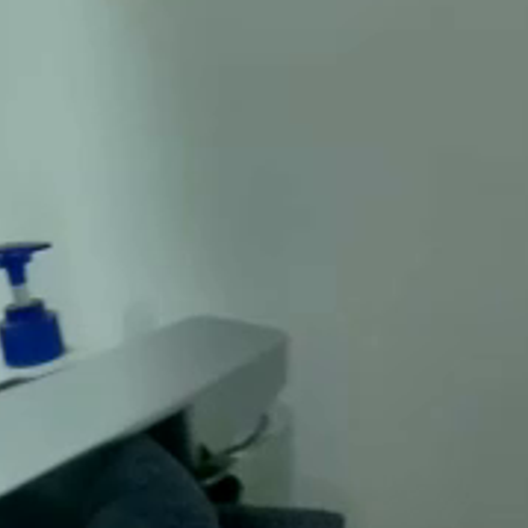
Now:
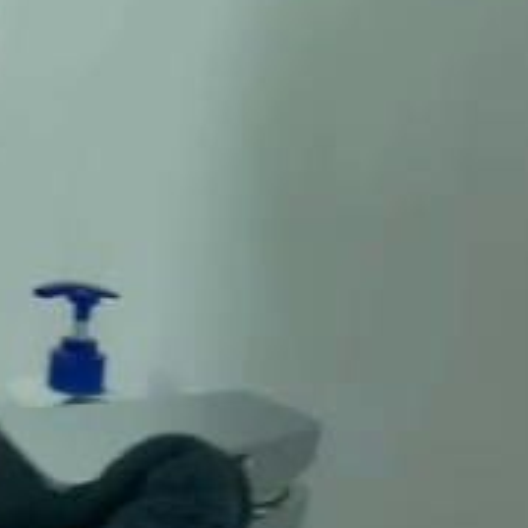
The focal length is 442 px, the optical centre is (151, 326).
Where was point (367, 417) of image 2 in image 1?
[344, 310]
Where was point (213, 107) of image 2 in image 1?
[94, 13]
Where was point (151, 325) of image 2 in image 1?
[105, 264]
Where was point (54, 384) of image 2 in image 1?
[10, 360]
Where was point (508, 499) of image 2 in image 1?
[523, 372]
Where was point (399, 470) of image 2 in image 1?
[393, 361]
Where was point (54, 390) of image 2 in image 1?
[11, 366]
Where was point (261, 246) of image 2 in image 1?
[183, 149]
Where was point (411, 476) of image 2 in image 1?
[408, 365]
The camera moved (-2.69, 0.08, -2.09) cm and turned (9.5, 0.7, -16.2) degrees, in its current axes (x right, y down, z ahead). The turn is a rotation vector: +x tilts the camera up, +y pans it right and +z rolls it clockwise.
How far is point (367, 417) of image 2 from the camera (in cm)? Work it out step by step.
Match in image 1: (344, 310)
Lens distortion: too large to triangulate
Depth by eye: about 17.6 cm
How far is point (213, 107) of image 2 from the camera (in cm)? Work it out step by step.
Match in image 1: (94, 13)
Lens distortion: too large to triangulate
Depth by eye: about 24.1 cm
